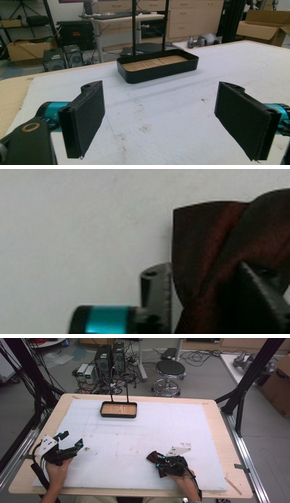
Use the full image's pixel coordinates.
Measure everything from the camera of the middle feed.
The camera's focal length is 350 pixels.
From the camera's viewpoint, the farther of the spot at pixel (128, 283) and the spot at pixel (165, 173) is the spot at pixel (165, 173).
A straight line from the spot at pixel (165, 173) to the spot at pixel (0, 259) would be 8.8 centimeters long.
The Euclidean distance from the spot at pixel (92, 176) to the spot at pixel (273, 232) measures 10.7 centimeters.
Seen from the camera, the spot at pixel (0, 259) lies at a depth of 16.2 centimeters.
